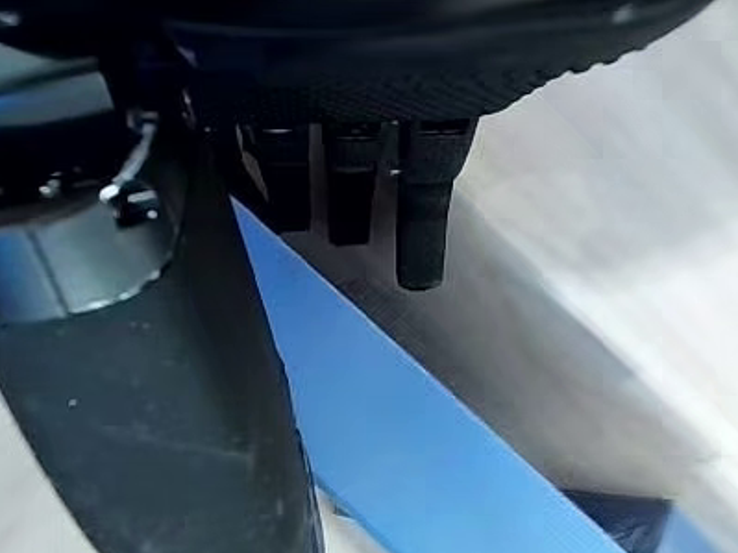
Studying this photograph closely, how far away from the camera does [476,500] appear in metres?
0.138

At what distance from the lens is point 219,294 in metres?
0.060

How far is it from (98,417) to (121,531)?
0.078 feet

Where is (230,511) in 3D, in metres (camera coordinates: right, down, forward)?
(-0.018, 0.031, 0.073)

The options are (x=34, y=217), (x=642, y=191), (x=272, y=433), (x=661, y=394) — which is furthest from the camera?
(x=661, y=394)

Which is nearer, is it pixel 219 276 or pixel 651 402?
pixel 219 276

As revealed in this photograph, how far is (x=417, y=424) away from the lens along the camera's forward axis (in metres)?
0.129

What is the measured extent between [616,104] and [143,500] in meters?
0.112

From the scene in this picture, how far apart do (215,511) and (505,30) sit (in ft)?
0.217

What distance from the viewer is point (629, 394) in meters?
0.182

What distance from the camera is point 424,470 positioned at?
5.22 inches

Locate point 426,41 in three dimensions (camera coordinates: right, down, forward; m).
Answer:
(0.005, -0.022, 0.054)

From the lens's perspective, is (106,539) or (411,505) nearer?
(106,539)

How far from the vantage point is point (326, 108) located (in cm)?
6.9

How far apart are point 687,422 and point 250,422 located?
0.156 meters

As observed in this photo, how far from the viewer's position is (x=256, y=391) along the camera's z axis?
6.7cm

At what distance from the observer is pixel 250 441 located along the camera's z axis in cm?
6.8

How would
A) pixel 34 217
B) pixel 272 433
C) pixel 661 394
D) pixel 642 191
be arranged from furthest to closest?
pixel 661 394 → pixel 642 191 → pixel 272 433 → pixel 34 217

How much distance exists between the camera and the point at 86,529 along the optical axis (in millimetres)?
75

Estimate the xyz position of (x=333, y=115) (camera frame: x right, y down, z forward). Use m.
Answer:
(-0.005, -0.021, 0.071)

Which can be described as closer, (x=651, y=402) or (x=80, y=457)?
(x=80, y=457)

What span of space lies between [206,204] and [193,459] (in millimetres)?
31

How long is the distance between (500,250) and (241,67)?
12.0 cm
